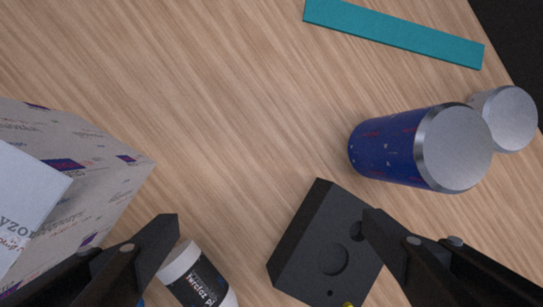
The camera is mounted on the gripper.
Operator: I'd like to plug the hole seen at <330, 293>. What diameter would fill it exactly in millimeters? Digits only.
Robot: 7
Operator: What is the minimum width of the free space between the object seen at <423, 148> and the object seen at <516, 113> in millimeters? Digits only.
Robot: 90
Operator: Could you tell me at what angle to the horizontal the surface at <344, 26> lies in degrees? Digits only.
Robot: 0
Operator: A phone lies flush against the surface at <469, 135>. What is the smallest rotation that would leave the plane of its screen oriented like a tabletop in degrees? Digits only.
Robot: 0
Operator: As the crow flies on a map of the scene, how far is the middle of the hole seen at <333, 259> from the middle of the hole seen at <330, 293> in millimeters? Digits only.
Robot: 34
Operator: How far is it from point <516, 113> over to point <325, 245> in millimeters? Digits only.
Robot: 288
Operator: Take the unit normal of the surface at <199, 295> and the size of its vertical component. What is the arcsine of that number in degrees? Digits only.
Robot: 81
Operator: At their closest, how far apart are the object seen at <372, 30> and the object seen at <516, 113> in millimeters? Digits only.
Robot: 27
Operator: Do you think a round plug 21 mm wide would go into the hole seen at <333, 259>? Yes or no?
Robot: yes
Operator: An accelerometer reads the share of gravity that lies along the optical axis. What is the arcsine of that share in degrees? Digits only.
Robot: 79
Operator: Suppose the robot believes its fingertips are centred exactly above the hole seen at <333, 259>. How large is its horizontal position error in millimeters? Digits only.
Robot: 111
